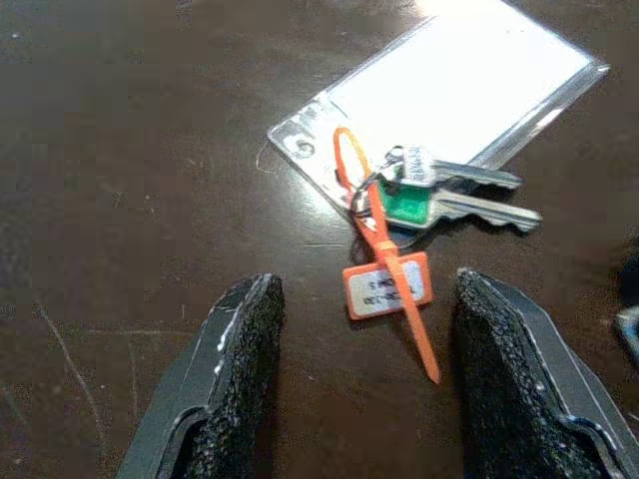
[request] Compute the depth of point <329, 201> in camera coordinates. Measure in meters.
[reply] Looks like 0.125 m.
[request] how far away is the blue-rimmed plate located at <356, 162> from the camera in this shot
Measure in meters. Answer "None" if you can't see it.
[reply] None
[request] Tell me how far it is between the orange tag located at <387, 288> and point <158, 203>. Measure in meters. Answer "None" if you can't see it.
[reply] Roughly 0.075 m.
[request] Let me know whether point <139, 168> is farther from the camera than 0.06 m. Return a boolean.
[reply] true
